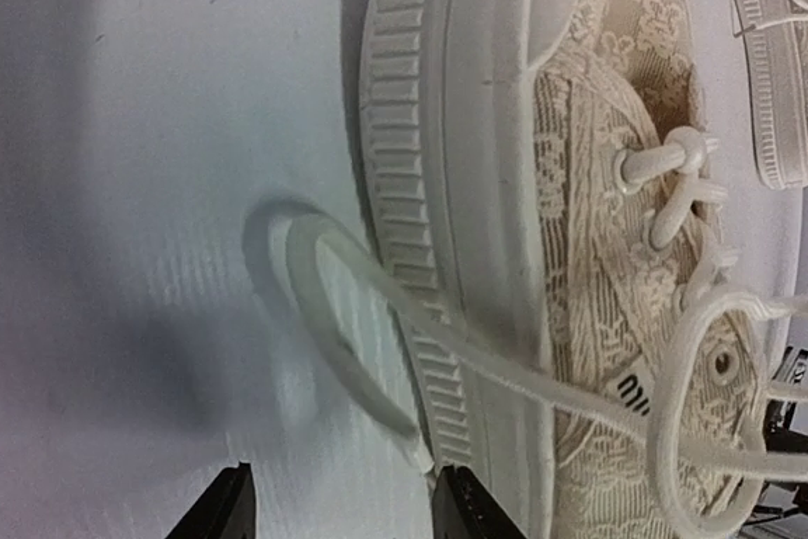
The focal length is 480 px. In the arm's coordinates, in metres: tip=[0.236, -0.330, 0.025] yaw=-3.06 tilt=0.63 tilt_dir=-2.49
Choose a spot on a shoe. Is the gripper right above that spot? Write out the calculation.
Shoe: pixel (589, 365)
Where the gripper would land: (306, 441)
Error right in the image ≈ 0.036 m
Error up in the image ≈ 0.030 m
Image right, in the arm's axes = (cos(yaw), sin(yaw)) = (cos(-3.06), sin(-3.06)) = (-0.997, -0.082)
Image up, in the arm's axes = (-sin(yaw), cos(yaw)) = (0.082, -0.997)
Move = error right · image right + error up · image up = 0.036 · (-0.997, -0.082) + 0.030 · (0.082, -0.997) = (-0.033, -0.033) m
New position = tip + move = (0.236, -0.330) + (-0.033, -0.033) = (0.203, -0.363) m
Length of the move = √((-0.033)² + (-0.033)²) = 0.047 m
Lined up (within 0.02 m)? 0.047 ≥ 0.02, so no
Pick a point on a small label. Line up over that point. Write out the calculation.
Small label: pixel (633, 386)
Where the gripper would land: (306, 441)
Error right in the image ≈ 0.042 m
Error up in the image ≈ 0.026 m
Image right, in the arm's axes = (cos(yaw), sin(yaw)) = (cos(-3.06), sin(-3.06)) = (-0.997, -0.082)
Image up, in the arm's axes = (-sin(yaw), cos(yaw)) = (0.082, -0.997)
Move = error right · image right + error up · image up = 0.042 · (-0.997, -0.082) + 0.026 · (0.082, -0.997) = (-0.040, -0.029) m
New position = tip + move = (0.236, -0.330) + (-0.040, -0.029) = (0.196, -0.359) m
Length of the move = √((-0.040)² + (-0.029)²) = 0.049 m
Lined up to begin with (within 0.02 m)? 0.049 ≥ 0.02, so no
